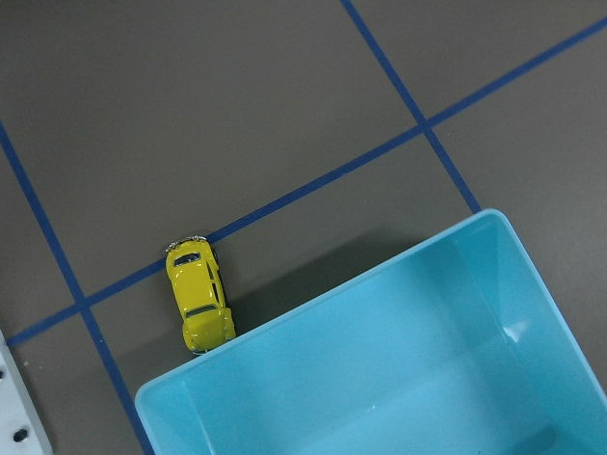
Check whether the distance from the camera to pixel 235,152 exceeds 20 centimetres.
Yes
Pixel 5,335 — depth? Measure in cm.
43.0 centimetres
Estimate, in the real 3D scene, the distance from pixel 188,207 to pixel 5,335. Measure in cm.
21.5 centimetres
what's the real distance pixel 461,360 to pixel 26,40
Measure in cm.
56.6 centimetres
